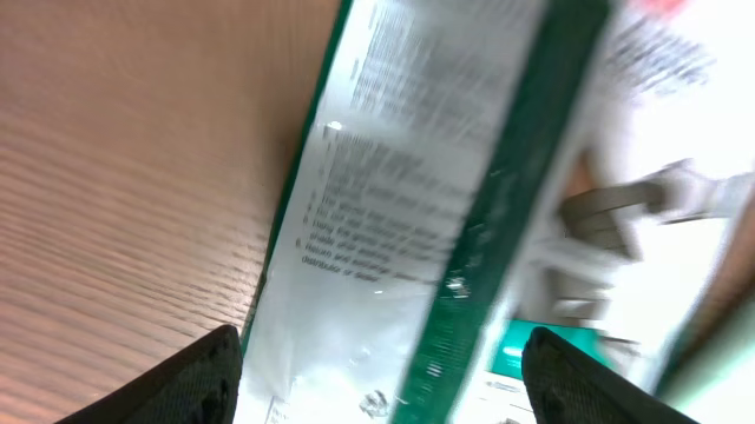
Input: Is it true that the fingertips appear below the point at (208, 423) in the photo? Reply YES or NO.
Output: NO
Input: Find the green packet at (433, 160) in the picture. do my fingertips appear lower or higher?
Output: lower
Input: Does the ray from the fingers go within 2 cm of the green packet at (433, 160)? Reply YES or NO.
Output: NO
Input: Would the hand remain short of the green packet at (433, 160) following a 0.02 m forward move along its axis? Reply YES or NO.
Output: YES
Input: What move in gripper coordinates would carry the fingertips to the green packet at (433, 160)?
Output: 1.6 cm to the right, then 3.7 cm up, then 3.6 cm forward
